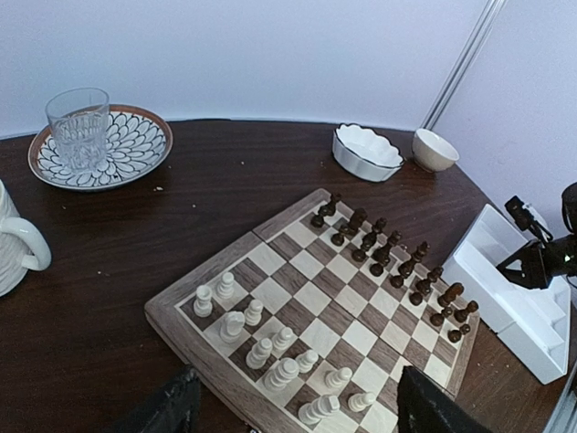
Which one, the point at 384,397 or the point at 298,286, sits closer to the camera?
the point at 384,397

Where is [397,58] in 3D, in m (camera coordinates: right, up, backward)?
(0.258, 0.381, -0.639)

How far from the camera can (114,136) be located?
409mm

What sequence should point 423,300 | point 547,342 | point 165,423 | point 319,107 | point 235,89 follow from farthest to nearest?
point 319,107
point 235,89
point 547,342
point 423,300
point 165,423

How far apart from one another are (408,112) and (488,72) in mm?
273

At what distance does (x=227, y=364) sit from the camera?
0.741 ft

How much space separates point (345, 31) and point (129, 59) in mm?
413

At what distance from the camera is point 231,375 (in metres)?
0.221

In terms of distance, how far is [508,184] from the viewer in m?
0.673

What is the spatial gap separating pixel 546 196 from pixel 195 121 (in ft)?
2.693

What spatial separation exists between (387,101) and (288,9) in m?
0.380

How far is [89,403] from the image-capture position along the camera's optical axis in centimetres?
18.3

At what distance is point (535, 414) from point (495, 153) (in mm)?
662

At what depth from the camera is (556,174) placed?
0.550 m

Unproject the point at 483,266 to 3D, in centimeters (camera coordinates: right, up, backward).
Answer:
(31.1, -7.8, -41.9)

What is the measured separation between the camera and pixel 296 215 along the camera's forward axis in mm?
376

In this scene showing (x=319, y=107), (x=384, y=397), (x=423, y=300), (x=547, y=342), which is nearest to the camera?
(x=384, y=397)

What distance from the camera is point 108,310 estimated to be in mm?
247

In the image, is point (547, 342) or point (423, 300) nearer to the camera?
point (423, 300)

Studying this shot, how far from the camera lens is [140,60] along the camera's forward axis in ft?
1.380

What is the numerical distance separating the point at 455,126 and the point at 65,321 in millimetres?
981

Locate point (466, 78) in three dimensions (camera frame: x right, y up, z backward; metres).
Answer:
(0.514, 0.408, -0.734)

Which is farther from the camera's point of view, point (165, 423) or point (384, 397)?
point (384, 397)
